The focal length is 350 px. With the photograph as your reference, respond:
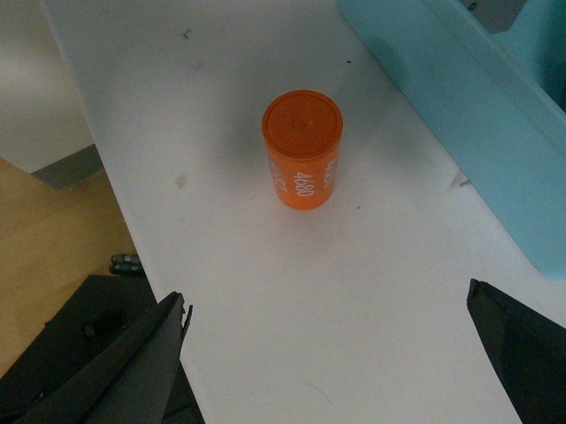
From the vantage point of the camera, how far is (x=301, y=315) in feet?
0.779

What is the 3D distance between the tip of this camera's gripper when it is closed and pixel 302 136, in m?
0.112

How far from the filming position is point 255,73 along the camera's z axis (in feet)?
0.995

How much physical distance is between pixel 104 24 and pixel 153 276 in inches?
10.01

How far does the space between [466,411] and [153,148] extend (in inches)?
11.32

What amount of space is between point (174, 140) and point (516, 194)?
0.247 metres

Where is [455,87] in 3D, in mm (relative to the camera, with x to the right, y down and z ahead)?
(108, -81, 219)

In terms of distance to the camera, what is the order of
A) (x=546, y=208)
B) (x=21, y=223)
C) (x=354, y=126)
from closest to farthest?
(x=546, y=208)
(x=354, y=126)
(x=21, y=223)

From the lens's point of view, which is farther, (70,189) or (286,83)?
(70,189)

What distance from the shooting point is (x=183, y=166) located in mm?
277

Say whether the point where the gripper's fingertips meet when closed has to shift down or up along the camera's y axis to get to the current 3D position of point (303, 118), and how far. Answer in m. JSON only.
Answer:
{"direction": "up", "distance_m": 0.077}

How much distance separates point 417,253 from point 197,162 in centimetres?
17.8

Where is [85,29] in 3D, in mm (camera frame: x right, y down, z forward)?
(-190, -179, 333)

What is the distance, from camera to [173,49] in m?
0.317

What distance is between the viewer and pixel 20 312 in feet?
3.312

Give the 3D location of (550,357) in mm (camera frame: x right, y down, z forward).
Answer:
(56, 30, 73)

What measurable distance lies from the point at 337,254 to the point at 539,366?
17.5 cm

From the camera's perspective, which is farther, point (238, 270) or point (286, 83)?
point (286, 83)

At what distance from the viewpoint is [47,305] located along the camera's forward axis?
3.319ft

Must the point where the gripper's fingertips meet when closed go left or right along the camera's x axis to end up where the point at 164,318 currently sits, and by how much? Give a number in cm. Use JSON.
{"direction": "left", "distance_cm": 3.7}

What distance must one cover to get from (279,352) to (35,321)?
3.494 ft

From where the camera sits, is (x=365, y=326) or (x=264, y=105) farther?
(x=264, y=105)

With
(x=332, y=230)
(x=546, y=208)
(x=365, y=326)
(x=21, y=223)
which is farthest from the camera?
(x=21, y=223)

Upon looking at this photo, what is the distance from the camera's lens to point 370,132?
0.922 ft

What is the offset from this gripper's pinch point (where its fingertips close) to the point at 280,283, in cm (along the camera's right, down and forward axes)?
(-1.0, 2.4, 14.5)

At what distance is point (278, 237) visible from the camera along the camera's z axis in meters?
0.256

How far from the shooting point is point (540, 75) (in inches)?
11.22
